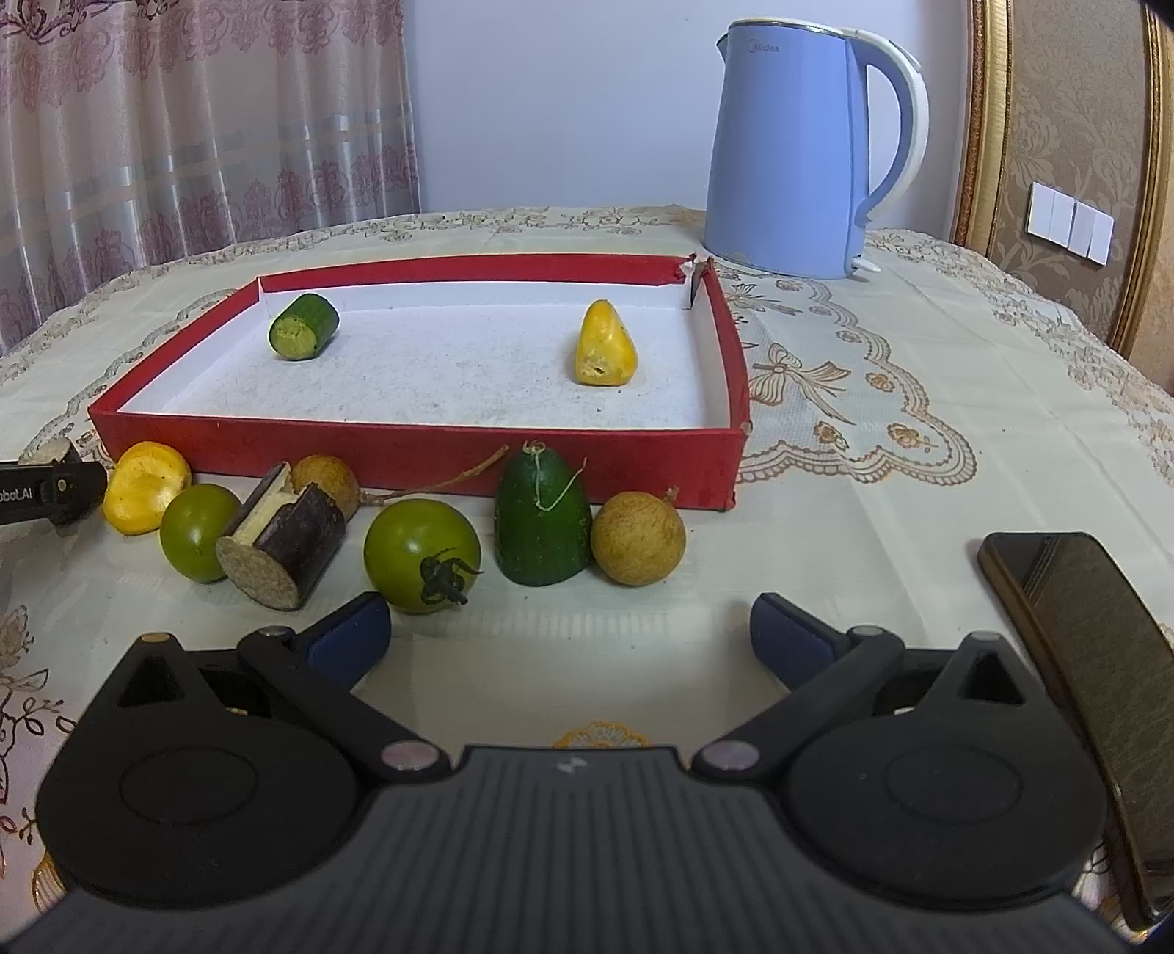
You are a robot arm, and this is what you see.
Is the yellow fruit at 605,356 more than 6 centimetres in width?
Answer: nope
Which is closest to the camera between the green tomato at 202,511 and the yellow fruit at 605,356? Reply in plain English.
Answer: In the comparison between the green tomato at 202,511 and the yellow fruit at 605,356, the closer to the camera is the green tomato.
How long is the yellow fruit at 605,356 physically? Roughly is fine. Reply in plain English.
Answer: Lengthwise, the yellow fruit at 605,356 comes in at around 4 centimetres.
